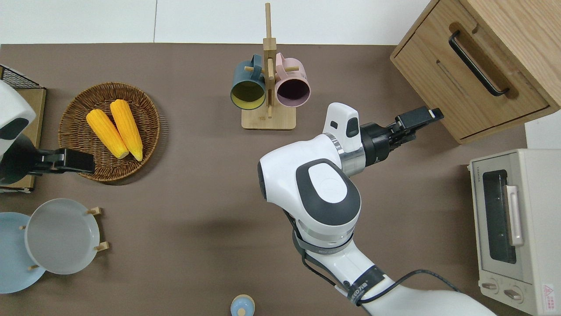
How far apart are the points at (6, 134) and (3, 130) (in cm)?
0.9
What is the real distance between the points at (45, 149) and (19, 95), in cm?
11.5
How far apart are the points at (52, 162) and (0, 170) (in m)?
0.084
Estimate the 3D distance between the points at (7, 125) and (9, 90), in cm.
4.7
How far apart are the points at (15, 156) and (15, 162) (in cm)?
0.7
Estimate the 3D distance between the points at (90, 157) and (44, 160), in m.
0.059
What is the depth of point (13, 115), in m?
0.350
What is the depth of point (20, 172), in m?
0.404
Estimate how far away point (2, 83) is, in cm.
36.3
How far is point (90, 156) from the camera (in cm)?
48.3
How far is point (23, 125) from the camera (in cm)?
36.3
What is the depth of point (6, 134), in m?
0.351
